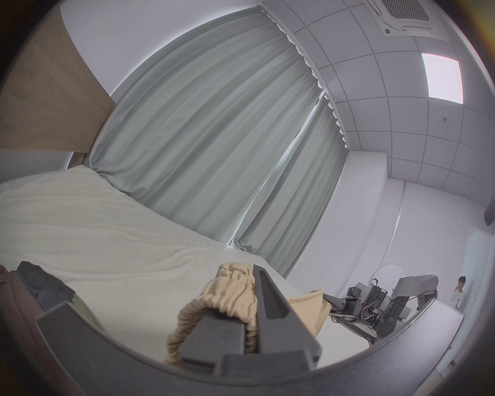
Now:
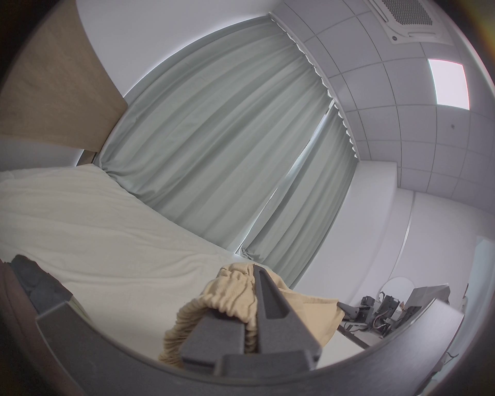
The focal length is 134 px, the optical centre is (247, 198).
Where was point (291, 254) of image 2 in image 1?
[283, 243]
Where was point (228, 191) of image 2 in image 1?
[218, 185]
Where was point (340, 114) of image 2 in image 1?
[331, 105]
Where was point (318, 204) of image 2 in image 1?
[309, 194]
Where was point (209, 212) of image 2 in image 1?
[200, 205]
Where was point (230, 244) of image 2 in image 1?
[223, 236]
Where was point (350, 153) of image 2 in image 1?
[340, 143]
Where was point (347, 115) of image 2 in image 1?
[337, 105]
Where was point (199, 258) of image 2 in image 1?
[192, 251]
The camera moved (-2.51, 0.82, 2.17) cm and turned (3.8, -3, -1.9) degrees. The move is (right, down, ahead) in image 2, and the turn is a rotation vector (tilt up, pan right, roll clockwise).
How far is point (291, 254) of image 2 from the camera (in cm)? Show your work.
Same point in image 1: (283, 243)
Lens distortion: small
Corrected for the turn = (283, 243) rotated by (-3.8, 3, 1.9) degrees = (290, 255)
Shift in x = 290 - 291 = -1 px, too small to triangulate
Depth by eye ≈ 167.9 cm
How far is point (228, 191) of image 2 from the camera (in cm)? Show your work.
Same point in image 1: (218, 185)
Lens distortion: small
Corrected for the turn = (218, 185) rotated by (-3.8, 3, 1.9) degrees = (226, 193)
Shift in x = 226 - 228 = -2 px, too small to triangulate
Depth by eye ≈ 112.8 cm
